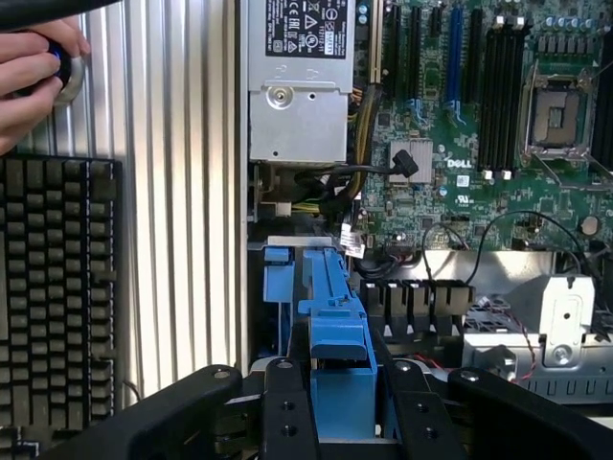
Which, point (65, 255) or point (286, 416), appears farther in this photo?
point (65, 255)

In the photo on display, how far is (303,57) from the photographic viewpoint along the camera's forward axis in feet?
0.774

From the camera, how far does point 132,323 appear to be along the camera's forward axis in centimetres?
43.1

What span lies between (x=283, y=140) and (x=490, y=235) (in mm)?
284

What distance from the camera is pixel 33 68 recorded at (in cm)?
32.8

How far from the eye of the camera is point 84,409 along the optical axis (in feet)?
1.324

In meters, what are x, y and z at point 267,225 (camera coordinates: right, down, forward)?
(-0.031, -0.007, 0.301)

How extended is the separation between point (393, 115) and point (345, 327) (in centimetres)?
32.0

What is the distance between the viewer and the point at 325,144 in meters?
0.246

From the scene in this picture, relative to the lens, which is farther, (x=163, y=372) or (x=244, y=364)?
(x=163, y=372)

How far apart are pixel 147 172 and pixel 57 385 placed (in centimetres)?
24.9

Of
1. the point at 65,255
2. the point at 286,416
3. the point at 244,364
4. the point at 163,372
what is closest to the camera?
the point at 286,416

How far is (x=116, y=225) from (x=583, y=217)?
51.2 cm

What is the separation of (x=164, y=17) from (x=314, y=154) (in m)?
0.274

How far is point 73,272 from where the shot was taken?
1.267 ft

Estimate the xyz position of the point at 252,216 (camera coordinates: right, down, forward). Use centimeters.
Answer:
(-3.9, -1.3, 27.2)

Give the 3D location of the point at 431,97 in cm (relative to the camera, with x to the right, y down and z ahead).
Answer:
(13.0, -14.2, 39.0)

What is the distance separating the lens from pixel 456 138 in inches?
15.64

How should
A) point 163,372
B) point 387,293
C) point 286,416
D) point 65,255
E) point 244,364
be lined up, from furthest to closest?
1. point 163,372
2. point 65,255
3. point 387,293
4. point 244,364
5. point 286,416

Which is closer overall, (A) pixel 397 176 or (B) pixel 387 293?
(B) pixel 387 293

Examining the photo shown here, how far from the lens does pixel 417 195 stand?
40.4 cm

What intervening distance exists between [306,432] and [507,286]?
42.8 centimetres

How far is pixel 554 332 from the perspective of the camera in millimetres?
343
